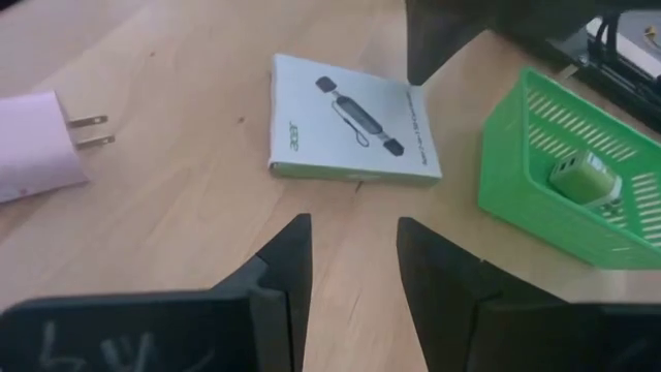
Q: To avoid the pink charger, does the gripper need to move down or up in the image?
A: down
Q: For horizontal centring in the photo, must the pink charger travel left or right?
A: right
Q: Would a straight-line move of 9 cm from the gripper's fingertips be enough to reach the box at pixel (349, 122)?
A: nope
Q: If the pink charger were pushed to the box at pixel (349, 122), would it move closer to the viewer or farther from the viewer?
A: farther
